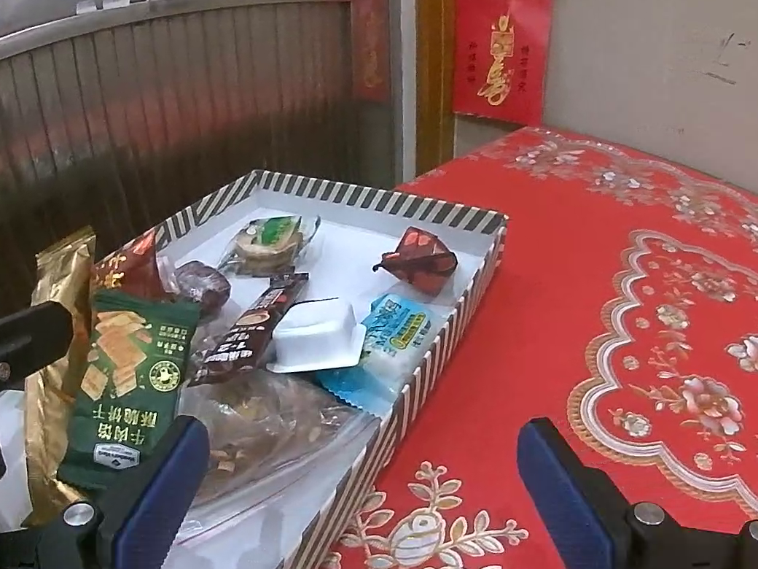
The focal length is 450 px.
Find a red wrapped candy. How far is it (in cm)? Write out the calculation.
Pixel: (422, 261)
Edge pixels: (396, 248), (451, 276)
Size in the image = sqrt((451 - 396)^2 + (276 - 248)^2) = 62 px
True size ≈ 3.6 cm
Distance from the camera = focal length * true size / size in the image = 450 * 3.6 / 62 = 26.1 cm
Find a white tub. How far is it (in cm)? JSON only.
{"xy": [316, 338], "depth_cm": 18.8}
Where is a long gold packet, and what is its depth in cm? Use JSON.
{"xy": [47, 415], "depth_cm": 15.9}
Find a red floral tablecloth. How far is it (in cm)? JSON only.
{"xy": [713, 345], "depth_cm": 23.0}
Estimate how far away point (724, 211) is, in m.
0.407
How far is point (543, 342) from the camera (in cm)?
24.7
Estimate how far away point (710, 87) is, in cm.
45.8
